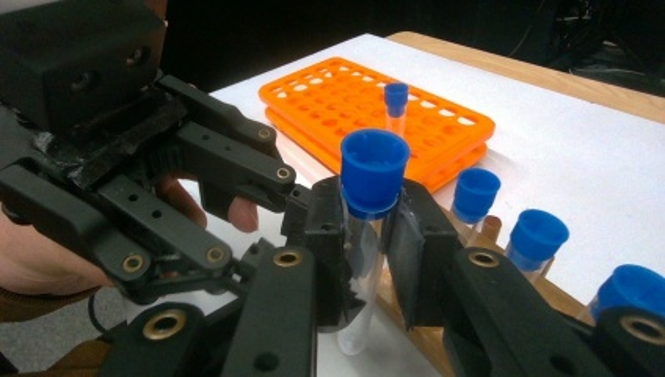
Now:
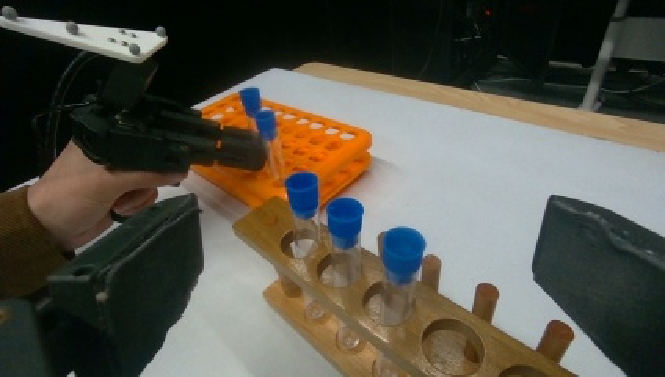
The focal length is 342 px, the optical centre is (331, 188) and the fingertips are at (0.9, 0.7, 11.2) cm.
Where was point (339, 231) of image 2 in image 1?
[528, 250]
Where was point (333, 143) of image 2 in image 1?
[449, 127]
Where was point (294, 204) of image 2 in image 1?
[462, 206]
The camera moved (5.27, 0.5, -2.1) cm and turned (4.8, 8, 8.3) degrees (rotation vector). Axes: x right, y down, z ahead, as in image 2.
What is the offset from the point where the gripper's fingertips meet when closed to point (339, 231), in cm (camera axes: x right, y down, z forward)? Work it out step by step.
In image 1: (528, 250)
Lens distortion: small
With the camera's turn undone = (528, 250) rotated by (-4.8, -8, -8.3) degrees = (480, 250)
Disparity in x = 480 - 339 = 141 px
Pixels from centre = 480 - 331 = 149 px
Depth = (focal length * move right - pixels from centre * move ahead) / disparity = (342 * 5.27 - 149 * (-2.1)) / 141 = (1802.34 - (-312.9)) / 141 = 2115.24 / 141 = 15.0 cm
Right of the camera = (x - centre x) * depth / focal length = (339 - 331) * 15.0 / 342 = 0.4 cm
Down from the camera = (y - centre y) * depth / focal length = (231 - 188) * 15.0 / 342 = 1.9 cm
From the fingertips = (right, down, depth) - fingertips = (0.4, 1.9, 15.0) - (0.9, 0.7, 11.2) = (-0.5, 1.2, 3.8) cm
Is that point where the fingertips would close? no
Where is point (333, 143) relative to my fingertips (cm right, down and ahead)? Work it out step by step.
In image 1: (449, 127)
Lens distortion: small
With the camera's turn undone = (449, 127) rotated by (-4.8, -8, -8.3) degrees = (389, 146)
Disparity in x = 389 - 333 = 56 px
Pixels from centre = 389 - 331 = 58 px
Depth = (focal length * move right - pixels from centre * move ahead) / disparity = (342 * 5.27 - 58 * (-2.1)) / 56 = (1802.34 - (-121.8)) / 56 = 1924.14 / 56 = 34.4 cm
Right of the camera: about 0.1 cm
Down from the camera: about -4.4 cm
From the fingertips = (right, down, depth) - fingertips = (0.1, -4.4, 34.4) - (0.9, 0.7, 11.2) = (-0.8, -5.1, 23.2) cm
Is that point where the fingertips would close? no
